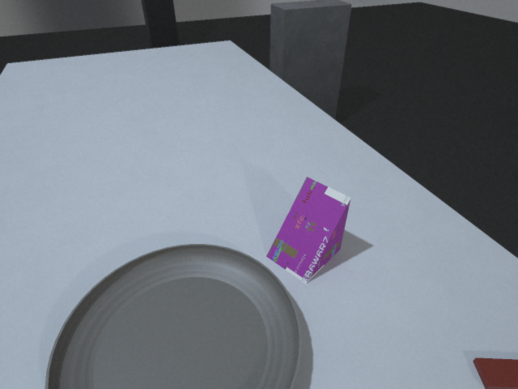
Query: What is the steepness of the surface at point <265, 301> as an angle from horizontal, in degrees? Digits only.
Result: 22
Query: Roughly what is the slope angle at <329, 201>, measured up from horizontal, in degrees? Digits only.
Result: 49
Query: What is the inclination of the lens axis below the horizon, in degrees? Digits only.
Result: 38
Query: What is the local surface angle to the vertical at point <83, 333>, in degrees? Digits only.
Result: 63
